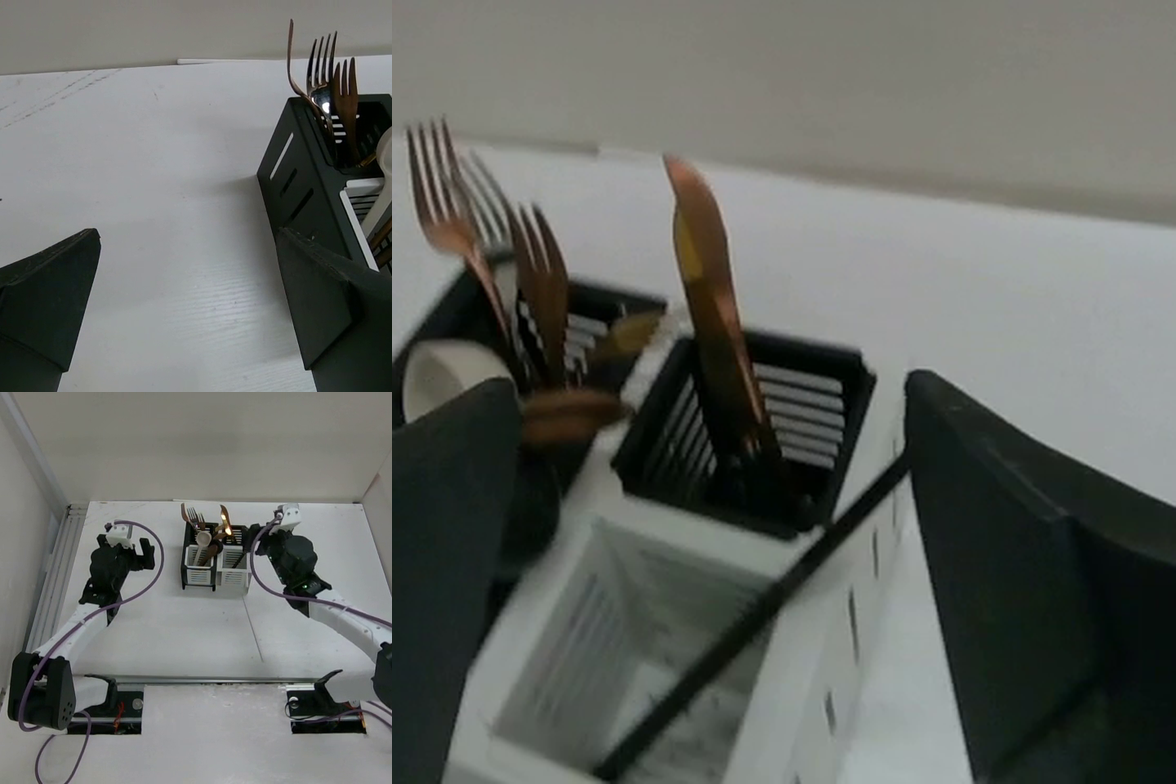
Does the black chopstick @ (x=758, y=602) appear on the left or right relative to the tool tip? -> Right
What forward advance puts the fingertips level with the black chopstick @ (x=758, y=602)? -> 1.3 cm
